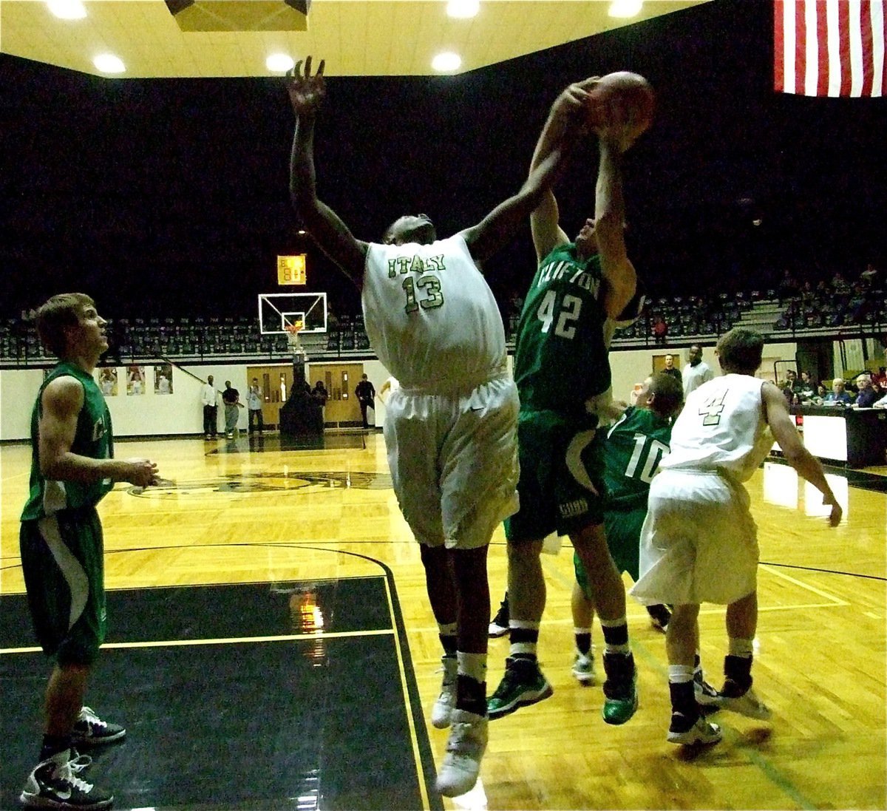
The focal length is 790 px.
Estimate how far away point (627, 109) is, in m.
2.475
